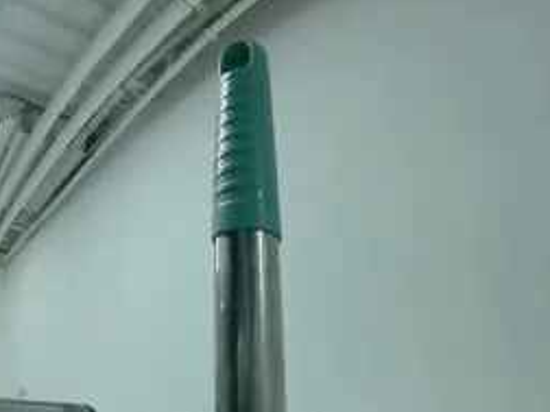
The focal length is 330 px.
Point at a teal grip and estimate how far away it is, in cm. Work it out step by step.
Pixel: (245, 153)
Endpoints: (217, 141), (273, 141)
Span in the image = 273 - 217 = 56 px
True span: about 2.0 cm
Distance from the camera = focal length * true span / span in the image = 330 * 2.0 / 56 = 11.8 cm
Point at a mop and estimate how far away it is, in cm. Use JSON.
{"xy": [249, 349], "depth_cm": 9.6}
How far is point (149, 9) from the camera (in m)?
1.459
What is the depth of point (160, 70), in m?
1.507
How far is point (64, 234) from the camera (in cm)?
238.4
